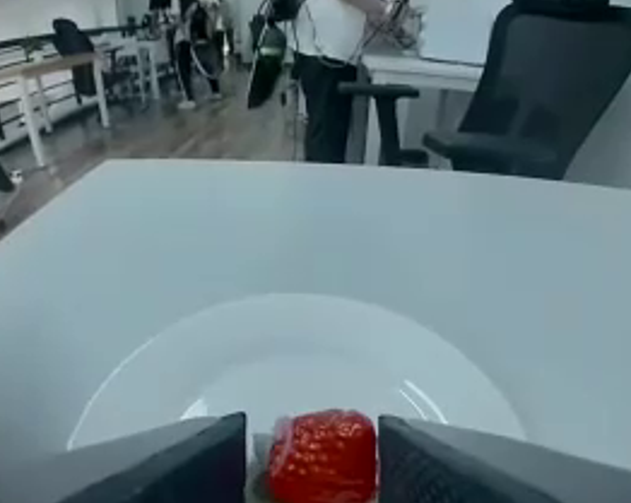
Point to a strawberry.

(323, 463)

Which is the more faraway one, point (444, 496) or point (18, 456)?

Point (18, 456)

